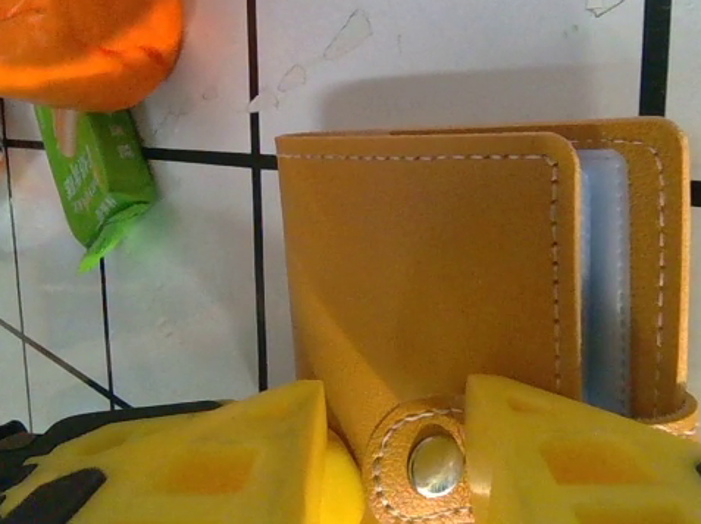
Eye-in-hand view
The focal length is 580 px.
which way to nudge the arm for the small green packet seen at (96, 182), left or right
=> left
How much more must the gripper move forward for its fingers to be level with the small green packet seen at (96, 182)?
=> about 10.0 cm
